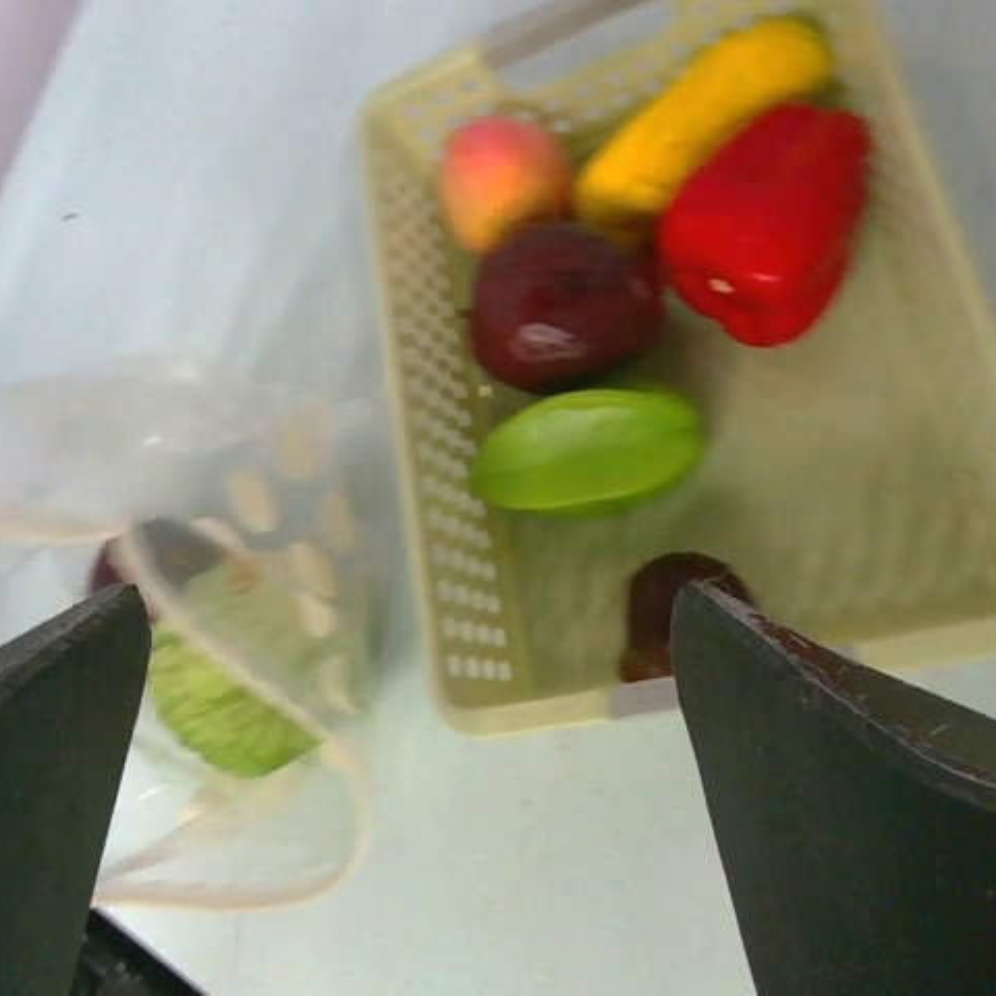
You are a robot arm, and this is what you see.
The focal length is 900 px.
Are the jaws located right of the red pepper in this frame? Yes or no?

No

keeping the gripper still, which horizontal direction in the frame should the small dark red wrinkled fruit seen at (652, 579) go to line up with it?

left

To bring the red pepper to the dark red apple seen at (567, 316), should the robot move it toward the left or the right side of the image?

left

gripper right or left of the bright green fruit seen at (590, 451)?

left

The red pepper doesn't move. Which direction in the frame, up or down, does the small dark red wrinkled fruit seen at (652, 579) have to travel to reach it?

up

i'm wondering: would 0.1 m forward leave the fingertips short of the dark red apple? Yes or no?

Yes

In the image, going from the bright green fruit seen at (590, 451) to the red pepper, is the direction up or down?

up

